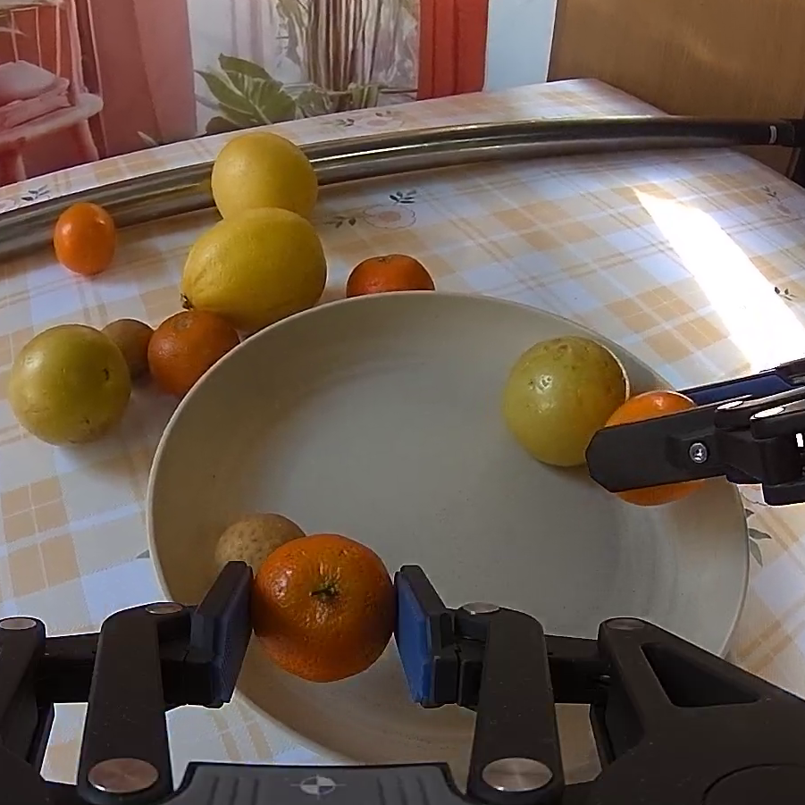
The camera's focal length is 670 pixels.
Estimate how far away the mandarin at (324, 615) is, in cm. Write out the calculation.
Actual span ≈ 3.3 cm
Edge pixels: (324, 533), (324, 682)
Span in pixels = 682 − 533 = 149 px
Depth = focal length × actual span / span in pixels = 670 × 3.3 / 149 = 14.8 cm
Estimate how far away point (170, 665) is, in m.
0.098
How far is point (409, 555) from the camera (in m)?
0.212
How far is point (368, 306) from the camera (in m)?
0.271
